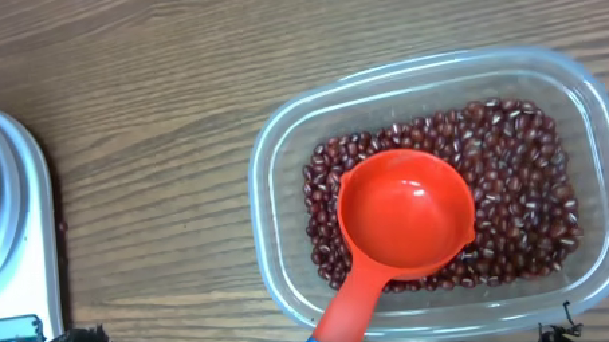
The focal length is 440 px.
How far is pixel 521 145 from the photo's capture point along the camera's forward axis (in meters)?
0.204

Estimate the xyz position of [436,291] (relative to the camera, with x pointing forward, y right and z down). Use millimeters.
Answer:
(215, 67, 61)

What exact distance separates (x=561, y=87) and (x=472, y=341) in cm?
14.3

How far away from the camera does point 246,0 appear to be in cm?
30.6

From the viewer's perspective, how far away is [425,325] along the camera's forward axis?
0.583 feet

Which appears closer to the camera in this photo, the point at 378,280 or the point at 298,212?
the point at 378,280

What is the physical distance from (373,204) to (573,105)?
3.86 inches

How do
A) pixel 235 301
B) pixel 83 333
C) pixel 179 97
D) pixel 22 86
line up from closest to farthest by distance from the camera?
1. pixel 83 333
2. pixel 235 301
3. pixel 179 97
4. pixel 22 86

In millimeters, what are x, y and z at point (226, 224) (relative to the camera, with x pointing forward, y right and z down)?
(289, -52, 36)

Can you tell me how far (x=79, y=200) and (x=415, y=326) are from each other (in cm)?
26.2

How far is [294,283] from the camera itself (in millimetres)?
206

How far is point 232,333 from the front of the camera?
0.278m

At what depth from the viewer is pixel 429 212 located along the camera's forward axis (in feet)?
0.696

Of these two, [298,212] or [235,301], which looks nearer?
[298,212]

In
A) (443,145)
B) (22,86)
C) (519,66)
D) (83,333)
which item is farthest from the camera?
(22,86)

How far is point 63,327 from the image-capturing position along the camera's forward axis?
1.038 ft

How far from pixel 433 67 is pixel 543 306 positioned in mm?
110

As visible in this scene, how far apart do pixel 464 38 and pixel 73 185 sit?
29.1 centimetres

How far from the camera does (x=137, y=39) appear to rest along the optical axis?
0.329m

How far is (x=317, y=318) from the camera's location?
19.4cm

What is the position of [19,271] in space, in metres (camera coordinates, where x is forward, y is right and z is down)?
(0.305, -0.198, 0.070)

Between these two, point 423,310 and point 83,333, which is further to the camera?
point 423,310

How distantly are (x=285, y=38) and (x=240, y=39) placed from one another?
0.105ft
